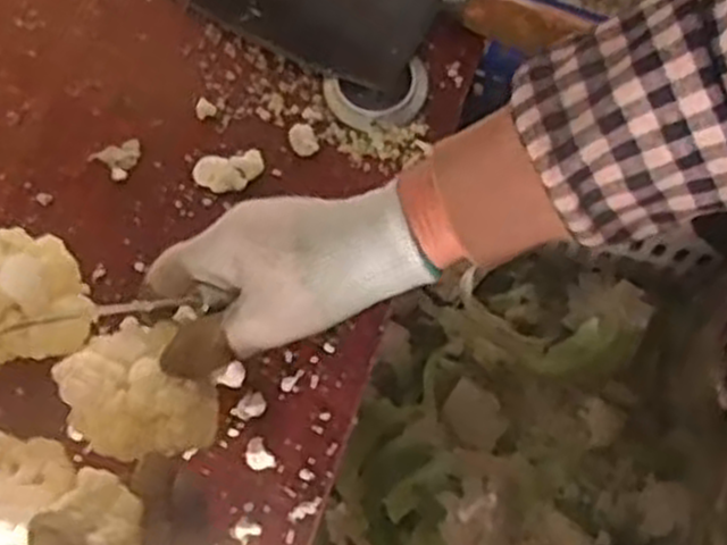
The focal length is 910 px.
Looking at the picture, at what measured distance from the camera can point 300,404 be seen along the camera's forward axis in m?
0.510

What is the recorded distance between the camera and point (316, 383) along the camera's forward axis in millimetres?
511

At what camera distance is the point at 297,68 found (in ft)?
1.864

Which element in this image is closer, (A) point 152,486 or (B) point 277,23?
(A) point 152,486

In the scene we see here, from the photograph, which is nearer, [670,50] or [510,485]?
[670,50]

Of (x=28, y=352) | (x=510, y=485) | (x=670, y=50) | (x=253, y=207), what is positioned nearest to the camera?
(x=670, y=50)

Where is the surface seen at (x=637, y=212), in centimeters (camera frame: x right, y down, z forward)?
(12.1, -2.6, 39.0)

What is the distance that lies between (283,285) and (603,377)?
351mm

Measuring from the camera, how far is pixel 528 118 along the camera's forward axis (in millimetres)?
382

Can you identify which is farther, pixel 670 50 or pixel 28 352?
pixel 28 352

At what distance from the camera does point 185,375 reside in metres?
0.441

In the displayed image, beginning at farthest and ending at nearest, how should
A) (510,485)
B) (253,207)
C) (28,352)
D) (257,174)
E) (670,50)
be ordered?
(510,485) → (257,174) → (28,352) → (253,207) → (670,50)

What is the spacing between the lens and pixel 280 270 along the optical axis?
413mm

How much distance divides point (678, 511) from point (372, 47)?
37.6 centimetres

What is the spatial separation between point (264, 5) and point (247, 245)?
0.220m

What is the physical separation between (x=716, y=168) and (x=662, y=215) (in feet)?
0.118

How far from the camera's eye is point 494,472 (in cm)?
60.9

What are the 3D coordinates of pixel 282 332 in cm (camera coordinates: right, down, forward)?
(-3.6, 2.7, 41.9)

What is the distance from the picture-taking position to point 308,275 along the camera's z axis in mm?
411

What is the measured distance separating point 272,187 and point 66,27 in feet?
0.567

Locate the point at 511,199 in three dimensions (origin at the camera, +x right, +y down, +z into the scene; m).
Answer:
(0.067, -0.033, 0.403)

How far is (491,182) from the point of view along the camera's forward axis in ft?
1.319

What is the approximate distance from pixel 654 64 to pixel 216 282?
0.222 m
